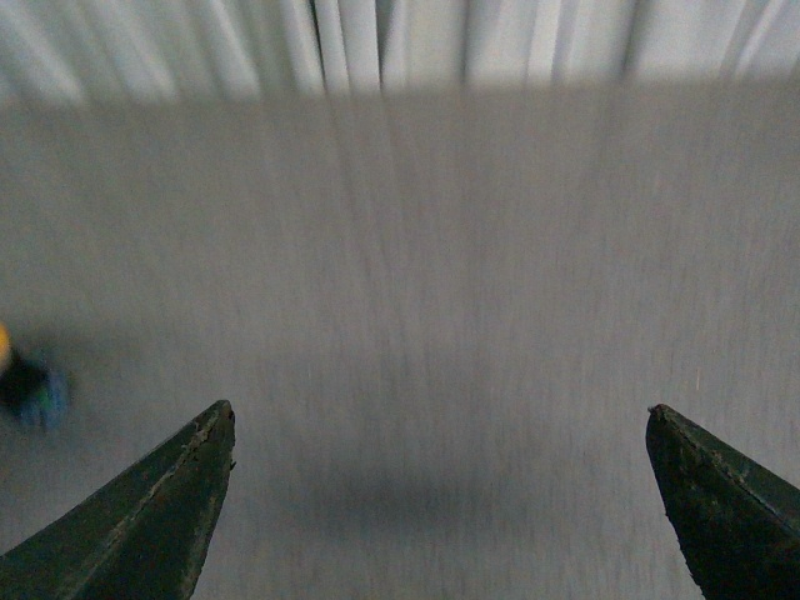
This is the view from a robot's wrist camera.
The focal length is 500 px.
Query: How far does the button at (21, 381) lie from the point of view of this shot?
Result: ~33.9 cm.
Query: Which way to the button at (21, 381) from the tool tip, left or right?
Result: Left.
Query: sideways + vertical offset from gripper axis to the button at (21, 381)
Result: 26.9 cm left / 14.5 cm down.
